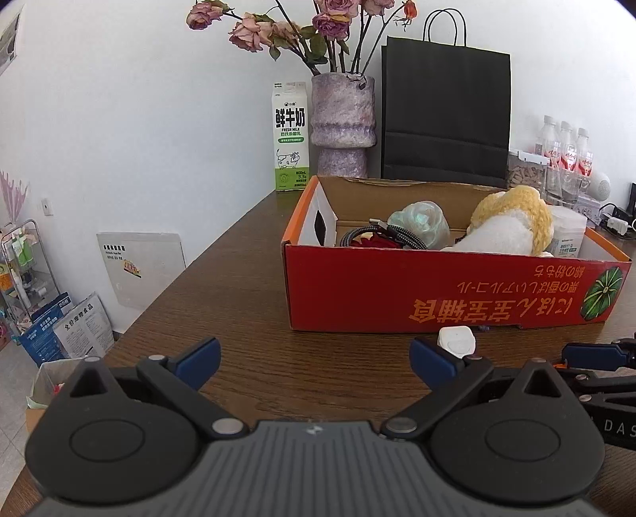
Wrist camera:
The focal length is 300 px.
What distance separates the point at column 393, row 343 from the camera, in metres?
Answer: about 0.203 m
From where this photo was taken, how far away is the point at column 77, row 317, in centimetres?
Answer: about 93.9 cm
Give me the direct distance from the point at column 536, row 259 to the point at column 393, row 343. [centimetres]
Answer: about 12.2 cm
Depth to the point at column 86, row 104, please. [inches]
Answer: about 26.2 in
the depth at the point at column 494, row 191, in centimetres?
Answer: about 35.8 cm
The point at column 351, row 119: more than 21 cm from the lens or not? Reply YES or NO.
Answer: YES
